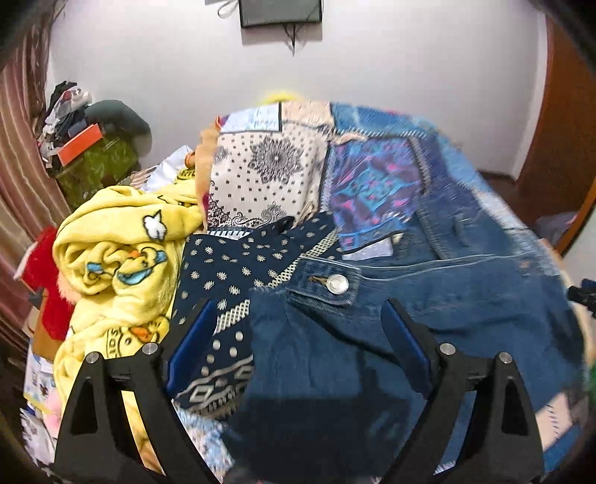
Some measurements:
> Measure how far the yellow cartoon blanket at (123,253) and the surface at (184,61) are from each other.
Around 120.4 cm.
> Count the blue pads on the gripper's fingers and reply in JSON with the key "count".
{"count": 2}
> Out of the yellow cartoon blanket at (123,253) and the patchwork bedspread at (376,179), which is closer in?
The yellow cartoon blanket.
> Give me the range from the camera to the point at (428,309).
Around 18.7 cm.
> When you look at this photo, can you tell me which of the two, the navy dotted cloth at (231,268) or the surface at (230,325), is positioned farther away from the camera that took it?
The navy dotted cloth at (231,268).
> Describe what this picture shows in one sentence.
A two-fingered gripper is held over a pile of clothes and fabrics, including a denim garment, a dark patterned cloth and a yellow cartoon-print cloth, on a patchwork cover in a room.
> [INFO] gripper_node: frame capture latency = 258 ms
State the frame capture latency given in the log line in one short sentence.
The frame capture latency is 258 ms.
